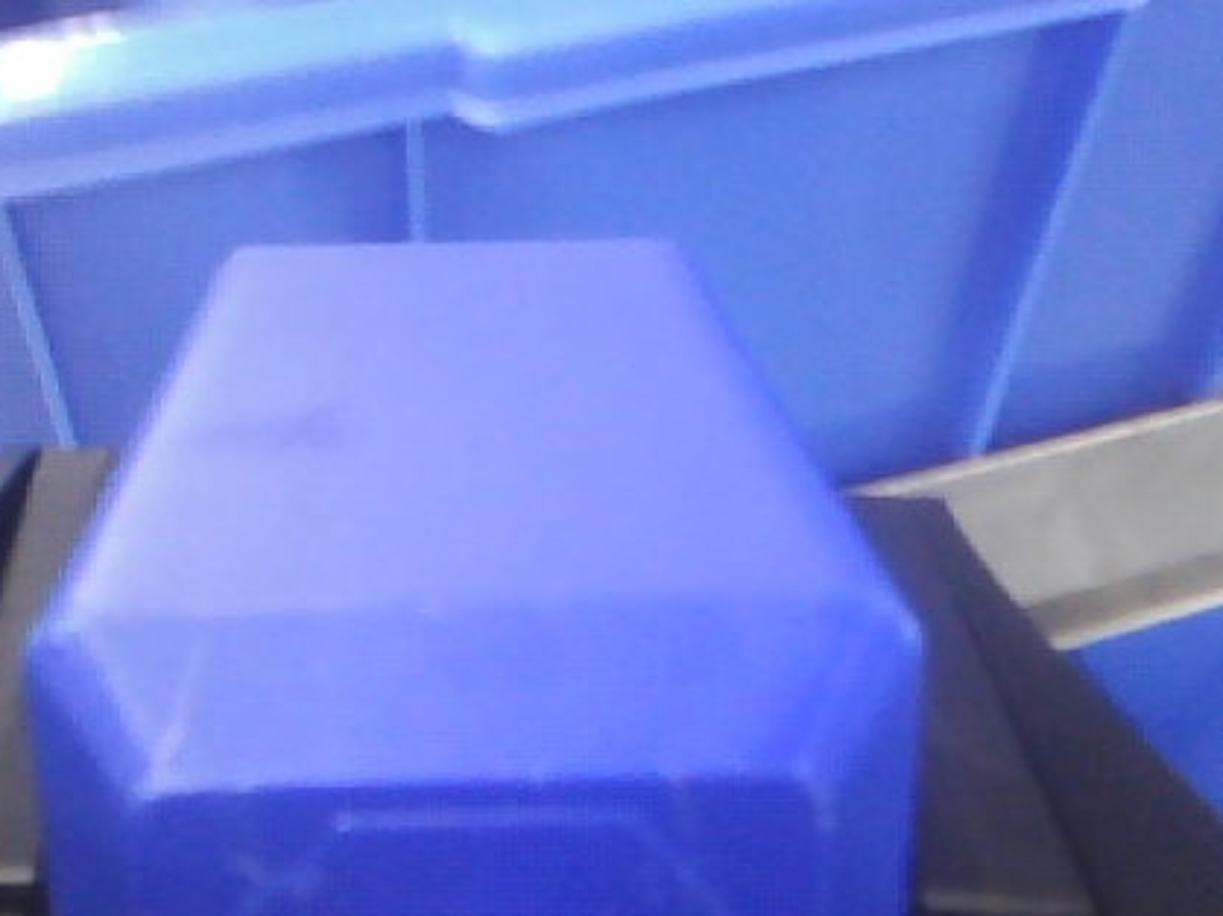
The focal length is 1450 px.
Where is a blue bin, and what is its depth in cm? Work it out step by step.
Pixel: (475, 657)
Endpoints: (36, 636), (917, 636)
Size in pixels = 917 - 36 = 881 px
Actual size: about 4.3 cm
Depth = focal length * actual size / size in pixels = 1450 * 4.3 / 881 = 7.1 cm
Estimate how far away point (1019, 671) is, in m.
0.090
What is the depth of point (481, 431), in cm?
8.8
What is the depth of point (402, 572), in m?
0.075
